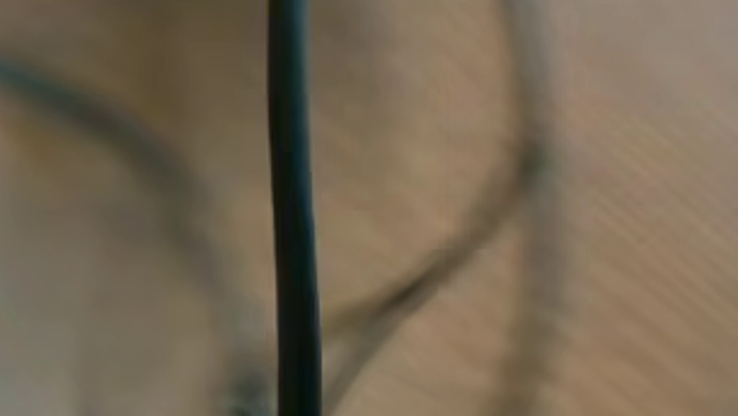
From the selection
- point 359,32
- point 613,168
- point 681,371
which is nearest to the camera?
point 359,32

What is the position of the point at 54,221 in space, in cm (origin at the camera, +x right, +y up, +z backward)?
(-8.2, -0.3, -19.8)

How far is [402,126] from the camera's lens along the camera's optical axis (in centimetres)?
25.5

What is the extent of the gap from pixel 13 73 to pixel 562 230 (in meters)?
0.193

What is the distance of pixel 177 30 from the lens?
8.48 inches

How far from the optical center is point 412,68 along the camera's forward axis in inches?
10.11

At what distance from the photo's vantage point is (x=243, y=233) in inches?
8.90

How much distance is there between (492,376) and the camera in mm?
275

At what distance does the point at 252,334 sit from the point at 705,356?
20.2 cm

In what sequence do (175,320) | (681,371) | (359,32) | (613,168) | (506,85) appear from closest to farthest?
(175,320) → (359,32) → (506,85) → (613,168) → (681,371)

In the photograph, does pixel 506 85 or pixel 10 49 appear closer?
pixel 10 49

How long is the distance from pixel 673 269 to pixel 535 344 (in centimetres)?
7.5

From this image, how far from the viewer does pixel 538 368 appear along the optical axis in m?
0.287

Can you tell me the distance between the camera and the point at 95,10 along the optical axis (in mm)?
203

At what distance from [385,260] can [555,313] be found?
76mm

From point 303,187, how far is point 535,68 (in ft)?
0.334

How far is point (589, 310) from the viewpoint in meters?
0.299

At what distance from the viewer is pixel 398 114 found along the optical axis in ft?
0.833

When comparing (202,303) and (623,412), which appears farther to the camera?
(623,412)

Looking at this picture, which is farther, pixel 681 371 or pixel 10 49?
pixel 681 371

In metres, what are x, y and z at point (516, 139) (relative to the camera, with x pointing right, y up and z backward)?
(0.050, 0.024, -0.280)

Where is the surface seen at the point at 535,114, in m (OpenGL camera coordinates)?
(0.058, 0.033, -0.285)

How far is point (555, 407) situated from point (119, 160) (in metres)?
0.180
